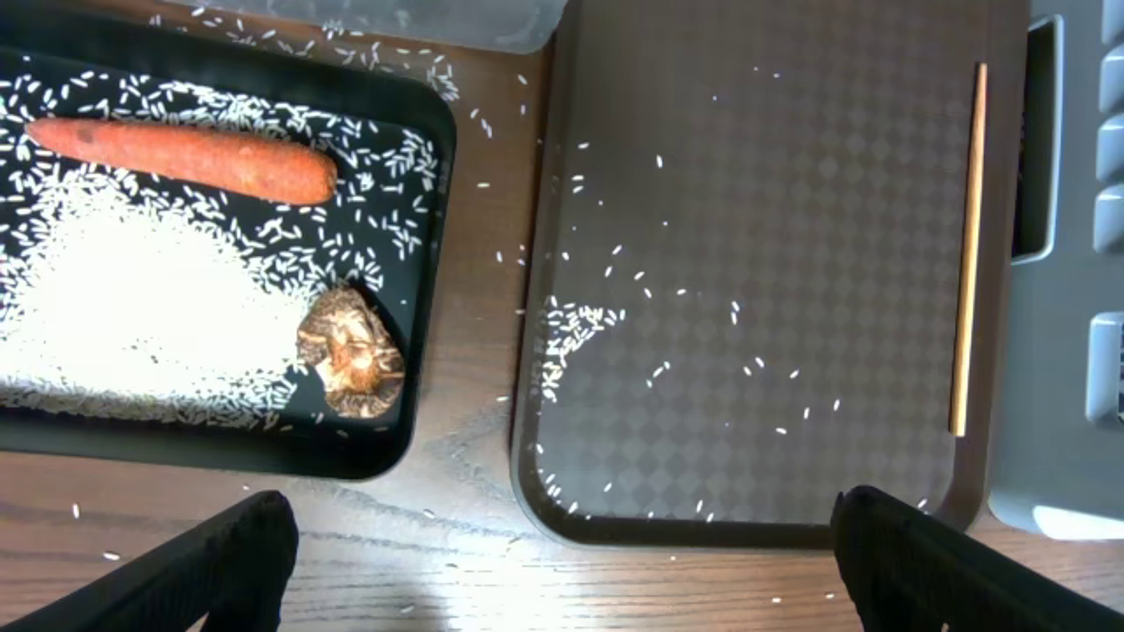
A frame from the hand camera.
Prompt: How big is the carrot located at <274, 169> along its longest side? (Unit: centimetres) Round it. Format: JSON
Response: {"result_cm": 14}

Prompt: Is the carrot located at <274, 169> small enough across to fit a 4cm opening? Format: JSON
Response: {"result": true}

